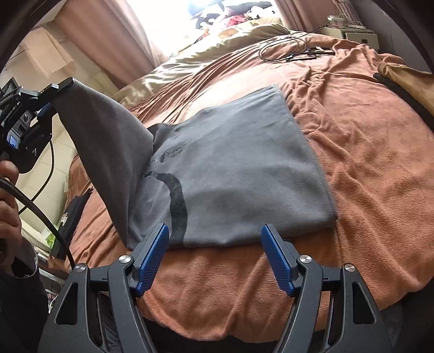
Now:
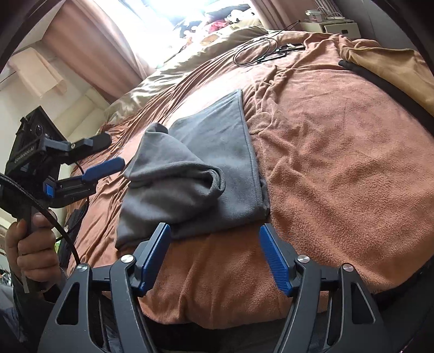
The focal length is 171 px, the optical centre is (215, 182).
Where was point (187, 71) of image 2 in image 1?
[204, 61]
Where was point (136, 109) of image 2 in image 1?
[147, 96]
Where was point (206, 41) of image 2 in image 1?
[224, 34]
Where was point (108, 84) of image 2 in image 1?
[118, 69]
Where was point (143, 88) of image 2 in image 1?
[156, 75]
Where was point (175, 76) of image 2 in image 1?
[192, 66]
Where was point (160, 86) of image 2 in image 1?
[175, 74]
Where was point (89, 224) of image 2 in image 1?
[93, 214]
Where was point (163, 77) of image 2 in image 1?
[179, 65]
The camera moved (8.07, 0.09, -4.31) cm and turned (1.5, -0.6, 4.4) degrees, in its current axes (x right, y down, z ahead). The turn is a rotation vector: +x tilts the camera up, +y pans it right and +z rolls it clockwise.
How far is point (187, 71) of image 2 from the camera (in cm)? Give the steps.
Match in image 1: (204, 61)
Lens distortion: too large to triangulate
Depth by eye ≈ 106.9 cm
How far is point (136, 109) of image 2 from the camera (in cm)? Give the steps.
Match in image 1: (147, 96)
Lens distortion: too large to triangulate
Depth by eye ≈ 103.9 cm
